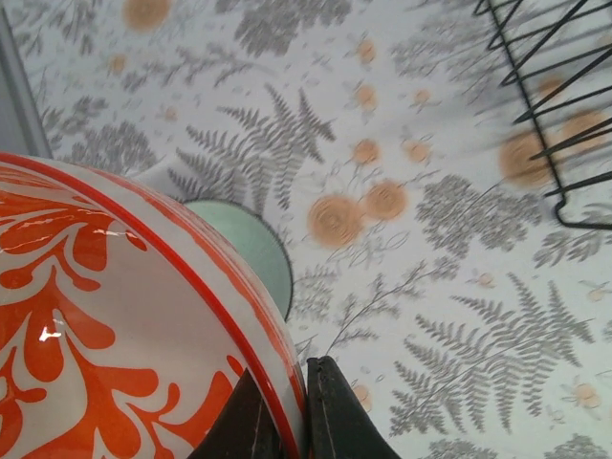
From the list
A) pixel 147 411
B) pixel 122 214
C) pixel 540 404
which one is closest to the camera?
pixel 122 214

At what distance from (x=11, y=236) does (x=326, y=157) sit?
0.764 feet

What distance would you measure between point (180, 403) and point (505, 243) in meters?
0.259

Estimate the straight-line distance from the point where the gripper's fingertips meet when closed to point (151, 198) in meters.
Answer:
0.051

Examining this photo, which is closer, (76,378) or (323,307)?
(76,378)

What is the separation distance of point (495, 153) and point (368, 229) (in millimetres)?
106

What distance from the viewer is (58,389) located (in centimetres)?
12.7

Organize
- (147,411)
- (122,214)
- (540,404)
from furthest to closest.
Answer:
(540,404), (147,411), (122,214)

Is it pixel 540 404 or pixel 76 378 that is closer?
pixel 76 378

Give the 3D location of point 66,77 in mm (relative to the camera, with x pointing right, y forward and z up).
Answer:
(-207, 343, 131)

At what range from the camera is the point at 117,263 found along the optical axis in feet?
0.399

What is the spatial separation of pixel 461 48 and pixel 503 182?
104 mm

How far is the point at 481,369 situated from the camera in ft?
0.993

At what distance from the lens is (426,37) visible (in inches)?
12.38

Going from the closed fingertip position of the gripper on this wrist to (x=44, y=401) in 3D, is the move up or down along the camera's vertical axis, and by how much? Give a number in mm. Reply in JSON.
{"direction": "down", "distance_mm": 20}

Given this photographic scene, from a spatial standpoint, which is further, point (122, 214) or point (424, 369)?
point (424, 369)

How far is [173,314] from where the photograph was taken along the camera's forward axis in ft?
0.403

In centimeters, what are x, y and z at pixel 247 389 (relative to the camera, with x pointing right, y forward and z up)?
(-1.0, 7.2, -2.8)

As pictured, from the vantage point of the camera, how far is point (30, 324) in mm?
126

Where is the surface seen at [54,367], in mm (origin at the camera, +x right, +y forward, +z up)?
(-81, 127, -44)

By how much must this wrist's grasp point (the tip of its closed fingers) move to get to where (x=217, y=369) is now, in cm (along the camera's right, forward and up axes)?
(-2.3, 2.7, -0.8)

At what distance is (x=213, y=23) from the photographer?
331 millimetres

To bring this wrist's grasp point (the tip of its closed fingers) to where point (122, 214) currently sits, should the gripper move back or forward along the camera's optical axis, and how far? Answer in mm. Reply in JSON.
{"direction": "back", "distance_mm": 22}

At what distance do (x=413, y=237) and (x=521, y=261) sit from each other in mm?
77

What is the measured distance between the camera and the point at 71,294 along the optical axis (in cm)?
12.5

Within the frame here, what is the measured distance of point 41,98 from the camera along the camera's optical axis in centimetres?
34.4
